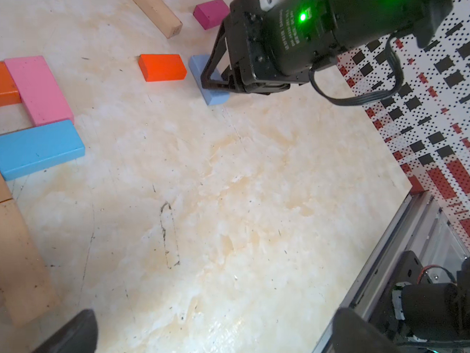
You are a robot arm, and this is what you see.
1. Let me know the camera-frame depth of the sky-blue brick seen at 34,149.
18.5 centimetres.
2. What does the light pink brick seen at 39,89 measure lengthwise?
6.0 centimetres.
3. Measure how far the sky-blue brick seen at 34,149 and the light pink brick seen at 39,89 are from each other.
5.3 centimetres.
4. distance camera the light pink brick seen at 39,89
20.1 centimetres.
